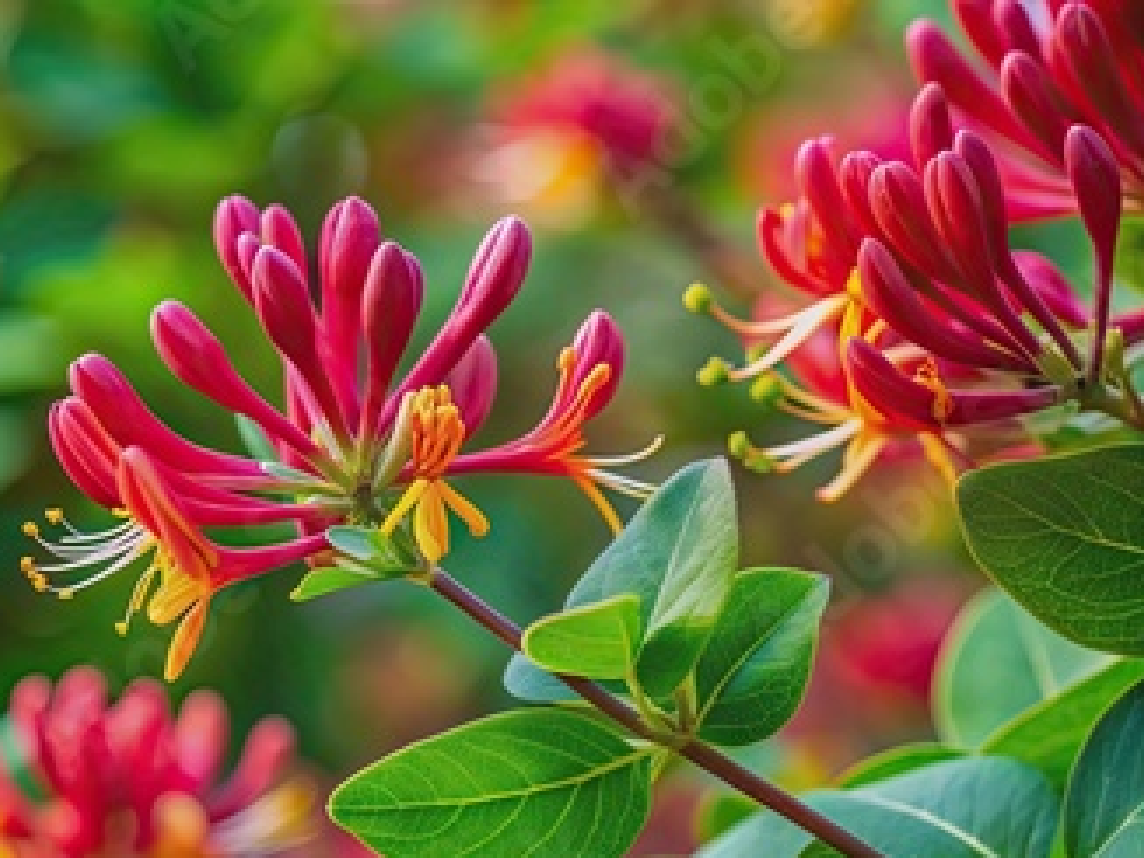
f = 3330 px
The real-world length of the honeysuckle flower located at (316, 429) comes to approximately 0.080 meters.
Width-wise, the red tubular flower bud located at (344, 288) comes in at 0.006 meters.
